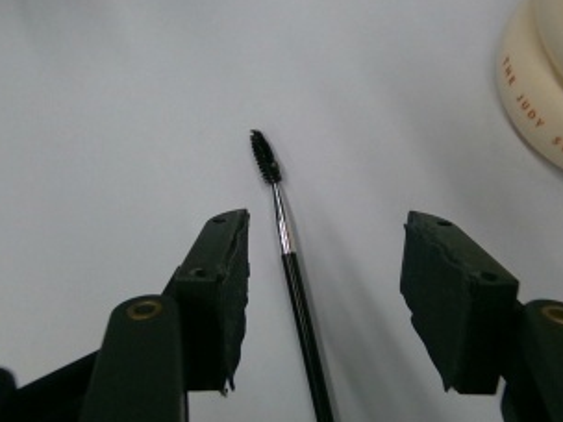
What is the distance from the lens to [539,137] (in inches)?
5.74

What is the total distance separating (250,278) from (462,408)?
0.086 metres

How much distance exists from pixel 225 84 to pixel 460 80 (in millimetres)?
106

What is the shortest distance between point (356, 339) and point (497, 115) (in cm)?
11.0

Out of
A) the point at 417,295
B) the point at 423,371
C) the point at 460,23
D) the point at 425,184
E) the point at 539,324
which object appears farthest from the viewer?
the point at 460,23

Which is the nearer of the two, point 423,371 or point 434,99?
point 423,371

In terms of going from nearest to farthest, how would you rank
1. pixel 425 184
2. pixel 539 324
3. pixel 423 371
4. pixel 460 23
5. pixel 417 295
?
pixel 539 324 < pixel 417 295 < pixel 423 371 < pixel 425 184 < pixel 460 23

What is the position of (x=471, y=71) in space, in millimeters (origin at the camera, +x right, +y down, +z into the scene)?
(84, -62, 176)

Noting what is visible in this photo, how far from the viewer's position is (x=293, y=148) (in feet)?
0.570

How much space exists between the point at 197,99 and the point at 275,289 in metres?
0.097

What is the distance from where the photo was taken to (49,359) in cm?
15.6

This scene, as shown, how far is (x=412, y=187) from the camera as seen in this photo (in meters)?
0.161

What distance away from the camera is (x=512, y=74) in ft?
0.488

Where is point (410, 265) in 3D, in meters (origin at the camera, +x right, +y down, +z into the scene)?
(0.031, 0.013, 0.095)

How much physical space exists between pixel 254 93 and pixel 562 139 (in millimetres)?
124

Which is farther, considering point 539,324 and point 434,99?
point 434,99

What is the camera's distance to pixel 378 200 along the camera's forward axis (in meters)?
0.161

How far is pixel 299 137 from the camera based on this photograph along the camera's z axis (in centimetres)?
17.5

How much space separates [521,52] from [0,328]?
22.7 cm

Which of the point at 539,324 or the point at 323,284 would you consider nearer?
the point at 539,324

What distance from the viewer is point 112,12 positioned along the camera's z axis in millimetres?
216

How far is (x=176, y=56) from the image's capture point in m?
0.200

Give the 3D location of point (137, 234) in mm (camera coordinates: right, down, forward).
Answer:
(-60, 10, 170)
